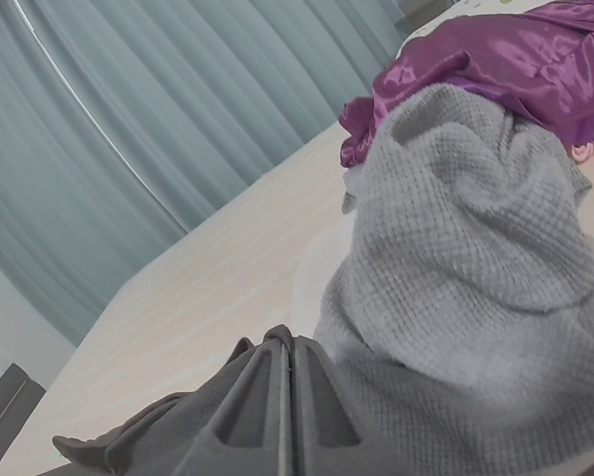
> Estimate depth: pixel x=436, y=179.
0.093 metres
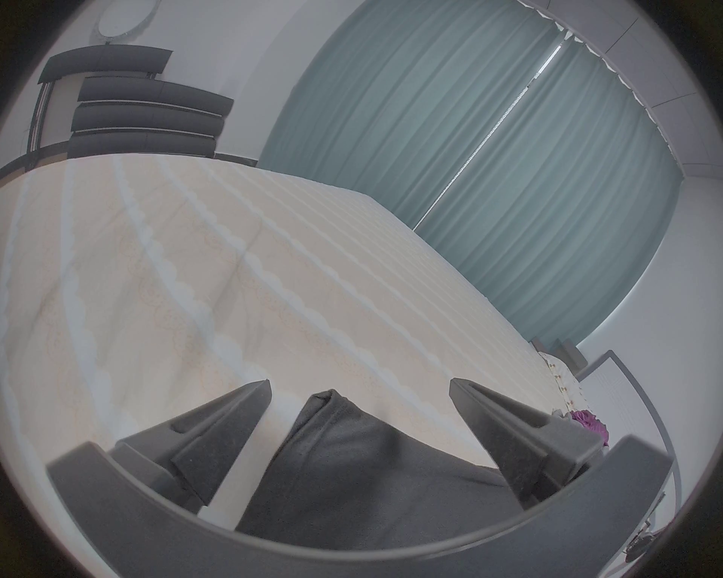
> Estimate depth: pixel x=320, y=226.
0.331 metres
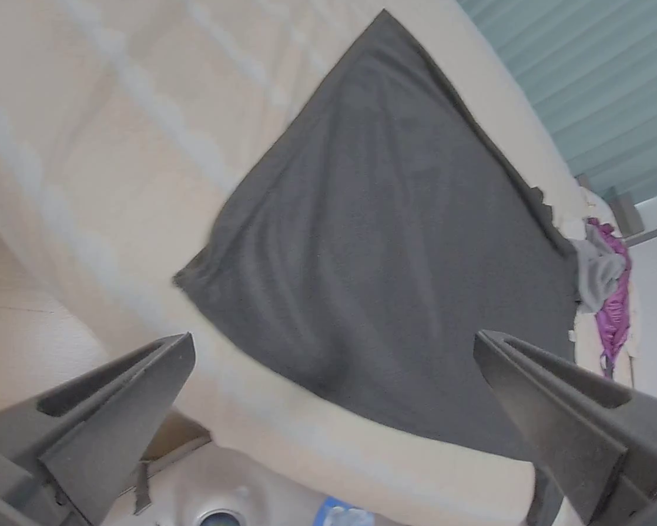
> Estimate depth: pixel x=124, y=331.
0.119 metres
